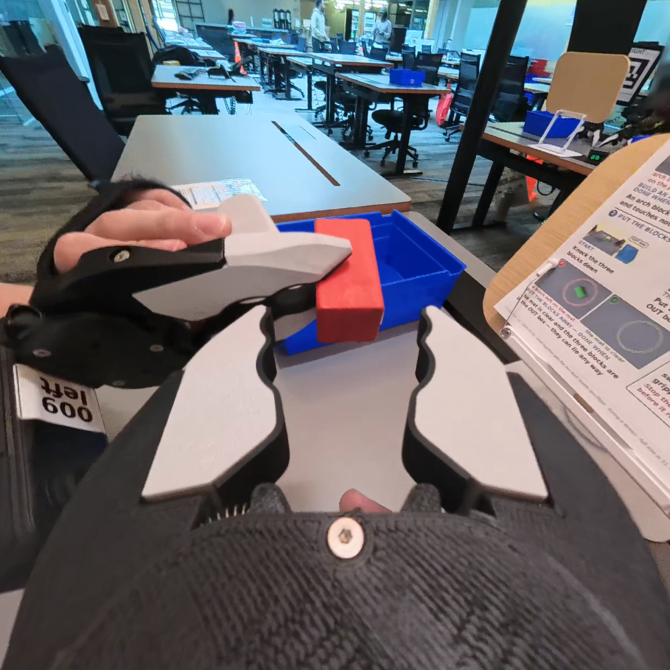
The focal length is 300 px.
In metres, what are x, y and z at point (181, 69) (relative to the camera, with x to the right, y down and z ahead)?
(-1.374, -2.401, 2.709)

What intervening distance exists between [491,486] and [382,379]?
361mm

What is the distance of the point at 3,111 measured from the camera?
4.000 metres

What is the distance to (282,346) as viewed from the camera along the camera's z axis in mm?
454

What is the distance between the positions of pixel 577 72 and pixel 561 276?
1726 mm

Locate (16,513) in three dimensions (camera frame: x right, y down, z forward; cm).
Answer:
(-10.2, 5.7, 10.4)

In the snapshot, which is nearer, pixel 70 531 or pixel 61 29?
pixel 70 531

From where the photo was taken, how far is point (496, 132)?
5.743 ft

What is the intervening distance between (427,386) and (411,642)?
53 millimetres

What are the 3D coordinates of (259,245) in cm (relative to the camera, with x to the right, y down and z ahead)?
(-3.1, -3.7, 12.5)

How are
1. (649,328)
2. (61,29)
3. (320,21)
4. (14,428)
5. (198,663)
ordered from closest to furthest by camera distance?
(198,663) → (14,428) → (649,328) → (61,29) → (320,21)

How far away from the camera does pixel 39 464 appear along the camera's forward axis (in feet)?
0.388

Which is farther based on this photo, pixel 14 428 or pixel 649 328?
pixel 649 328

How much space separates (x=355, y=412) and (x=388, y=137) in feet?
13.362

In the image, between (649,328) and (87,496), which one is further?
(649,328)

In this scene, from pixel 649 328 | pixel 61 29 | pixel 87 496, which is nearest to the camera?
pixel 87 496

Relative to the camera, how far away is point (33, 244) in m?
1.957

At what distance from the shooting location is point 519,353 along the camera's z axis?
322mm

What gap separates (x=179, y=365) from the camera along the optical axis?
17.0cm

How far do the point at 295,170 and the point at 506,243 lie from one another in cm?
198.8

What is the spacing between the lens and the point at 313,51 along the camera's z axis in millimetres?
4800

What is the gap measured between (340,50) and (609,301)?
5991 mm

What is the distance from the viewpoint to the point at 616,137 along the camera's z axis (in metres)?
1.488
